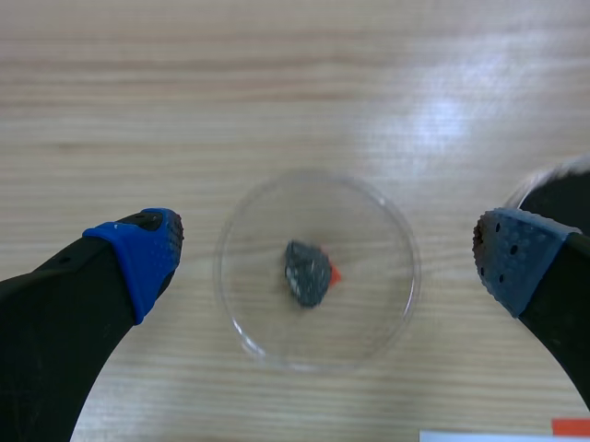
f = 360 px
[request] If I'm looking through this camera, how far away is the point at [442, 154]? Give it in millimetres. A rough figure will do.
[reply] 172 mm.
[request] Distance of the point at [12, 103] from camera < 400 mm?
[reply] Yes.
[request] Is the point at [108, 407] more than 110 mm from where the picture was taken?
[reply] Yes.
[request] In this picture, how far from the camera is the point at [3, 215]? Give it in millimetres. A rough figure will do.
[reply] 185 mm.
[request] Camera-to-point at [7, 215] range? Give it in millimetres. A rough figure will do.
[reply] 185 mm.
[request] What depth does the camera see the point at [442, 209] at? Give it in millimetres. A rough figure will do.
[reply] 170 mm.
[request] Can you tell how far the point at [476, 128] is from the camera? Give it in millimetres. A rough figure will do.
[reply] 171 mm.
